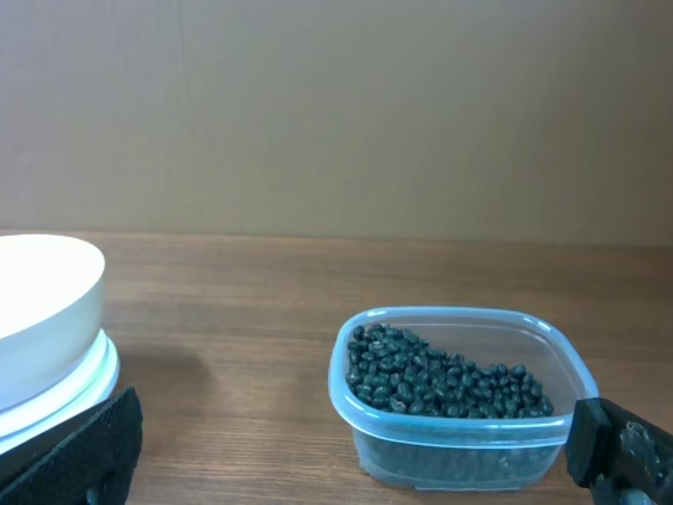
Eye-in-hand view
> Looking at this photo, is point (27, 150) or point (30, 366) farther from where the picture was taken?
point (27, 150)
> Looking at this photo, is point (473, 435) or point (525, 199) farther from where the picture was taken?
point (525, 199)
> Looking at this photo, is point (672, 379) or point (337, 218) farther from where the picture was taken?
point (337, 218)
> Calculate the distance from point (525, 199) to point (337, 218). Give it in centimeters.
25.6
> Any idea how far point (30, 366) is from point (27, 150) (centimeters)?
44.5
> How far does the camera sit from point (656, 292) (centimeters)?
50.4
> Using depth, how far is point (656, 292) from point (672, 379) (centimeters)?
16.7
